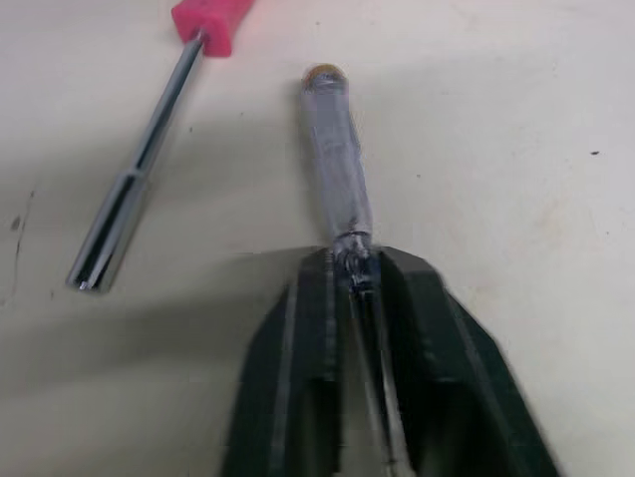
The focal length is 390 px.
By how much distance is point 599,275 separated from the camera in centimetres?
10.1

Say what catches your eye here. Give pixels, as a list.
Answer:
- clear-handled driver [335, 159]

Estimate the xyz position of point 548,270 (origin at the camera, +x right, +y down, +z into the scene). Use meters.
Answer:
(0.061, 0.009, 0.101)

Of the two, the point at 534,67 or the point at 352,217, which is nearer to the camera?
the point at 352,217

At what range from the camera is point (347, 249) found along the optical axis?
0.095 m

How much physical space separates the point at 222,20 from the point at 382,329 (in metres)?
0.106

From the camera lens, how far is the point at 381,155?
115 mm

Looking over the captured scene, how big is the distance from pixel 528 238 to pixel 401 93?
2.35 inches

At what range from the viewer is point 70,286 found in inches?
3.75

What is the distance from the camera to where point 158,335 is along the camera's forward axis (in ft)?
0.297

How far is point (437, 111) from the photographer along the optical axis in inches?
4.83

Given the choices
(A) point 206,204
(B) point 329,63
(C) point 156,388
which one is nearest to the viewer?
(C) point 156,388

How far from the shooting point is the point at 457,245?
0.104 metres

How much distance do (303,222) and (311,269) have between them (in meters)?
0.024

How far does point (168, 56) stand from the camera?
0.431 feet

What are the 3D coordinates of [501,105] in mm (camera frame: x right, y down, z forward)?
(60, -43, 125)

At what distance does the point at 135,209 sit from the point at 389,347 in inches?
2.88

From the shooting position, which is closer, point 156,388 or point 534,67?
point 156,388
